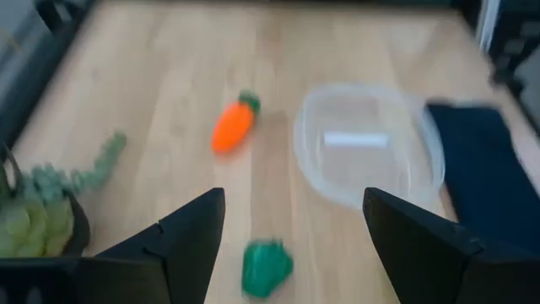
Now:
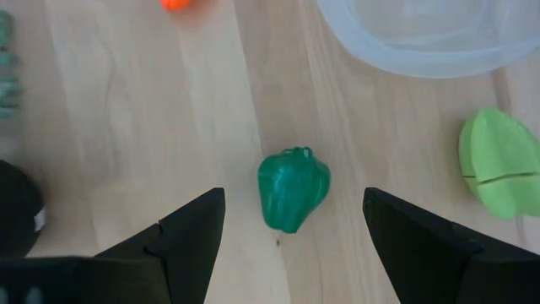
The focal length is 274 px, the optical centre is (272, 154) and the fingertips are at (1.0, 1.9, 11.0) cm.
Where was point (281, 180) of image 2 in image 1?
[259, 253]
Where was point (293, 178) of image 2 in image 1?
[267, 255]
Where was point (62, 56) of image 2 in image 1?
[143, 163]
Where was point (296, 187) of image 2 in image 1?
[268, 261]
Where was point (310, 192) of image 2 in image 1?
[277, 267]
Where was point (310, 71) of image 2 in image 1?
[290, 197]
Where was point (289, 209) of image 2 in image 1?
[261, 276]
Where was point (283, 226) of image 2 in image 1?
[254, 291]
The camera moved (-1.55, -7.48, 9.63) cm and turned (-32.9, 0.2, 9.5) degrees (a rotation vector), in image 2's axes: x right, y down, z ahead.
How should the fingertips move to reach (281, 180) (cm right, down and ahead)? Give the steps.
In image 1: (259, 253)
Lens distortion: small
Without the rotation = (259, 253) rotated by (32.9, -0.2, -9.5) degrees = (261, 92)
Parallax in y = 92 - 180 = -88 px
Pixels from centre = 92 - 154 = -62 px
Depth = (focal length · move down - pixels from centre · move ahead) / parallax = (274 · (-7.48) - (-62) · 9.63) / (-88) = (-2049.52 - (-597.06)) / (-88) = -1452.46 / (-88) = 16.5 cm
Right of the camera = (x - centre x) · depth / focal length = (281 - 272) · 16.5 / 274 = 0.5 cm
Down from the camera = (y - centre y) · depth / focal length = (180 - 154) · 16.5 / 274 = 1.6 cm
From the fingertips = (right, down, depth) - fingertips = (0.5, 1.6, 16.5) - (1.0, 1.9, 11.0) = (-0.5, -0.3, 5.5) cm
Between the fingers? no
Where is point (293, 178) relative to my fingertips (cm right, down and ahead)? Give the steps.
In image 1: (267, 255)
Lens distortion: small
Without the rotation = (267, 255) rotated by (32.9, -0.2, -9.5) degrees = (269, 93)
Parallax in y = 93 - 178 = -85 px
Pixels from centre = 93 - 154 = -61 px
Depth = (focal length · move down - pixels from centre · move ahead) / parallax = (274 · (-7.48) - (-61) · 9.63) / (-85) = (-2049.52 - (-587.43)) / (-85) = -1462.09 / (-85) = 17.2 cm
Right of the camera = (x - centre x) · depth / focal length = (293 - 272) · 17.2 / 274 = 1.3 cm
Down from the camera = (y - centre y) · depth / focal length = (178 - 154) · 17.2 / 274 = 1.5 cm
From the fingertips = (right, down, depth) - fingertips = (1.3, 1.5, 17.2) - (1.0, 1.9, 11.0) = (0.3, -0.4, 6.2) cm
Between the fingers? no
